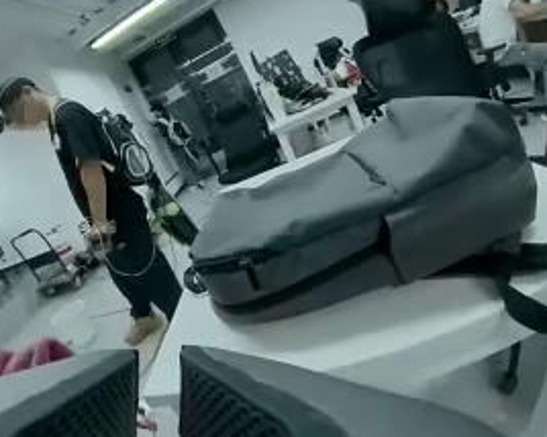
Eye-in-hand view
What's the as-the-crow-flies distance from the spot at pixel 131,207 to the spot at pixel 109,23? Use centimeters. 336.7 cm
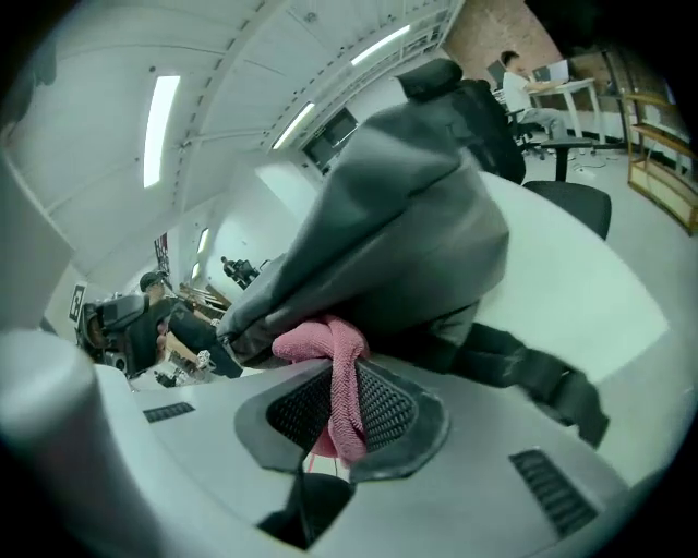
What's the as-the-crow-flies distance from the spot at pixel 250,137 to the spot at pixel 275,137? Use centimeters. 65.2 cm
